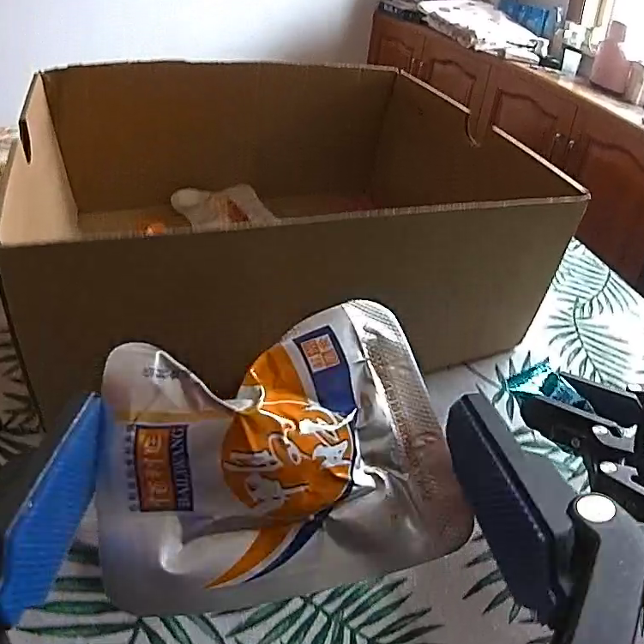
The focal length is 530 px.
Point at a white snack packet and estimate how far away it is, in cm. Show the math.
Pixel: (219, 204)
Endpoints: (176, 211), (265, 204)
Span in pixels = √((265 − 176)² + (211 − 204)²) = 89 px
Actual span ≈ 7.3 cm
Depth = focal length × actual span ÷ span in pixels = 530 × 7.3 ÷ 89 = 43.5 cm
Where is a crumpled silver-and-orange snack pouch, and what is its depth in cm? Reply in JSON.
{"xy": [261, 464], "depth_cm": 10.1}
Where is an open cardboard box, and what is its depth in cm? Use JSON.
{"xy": [287, 284], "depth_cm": 21.9}
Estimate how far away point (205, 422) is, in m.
0.107
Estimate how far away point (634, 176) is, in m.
1.155
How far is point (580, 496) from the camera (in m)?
0.072
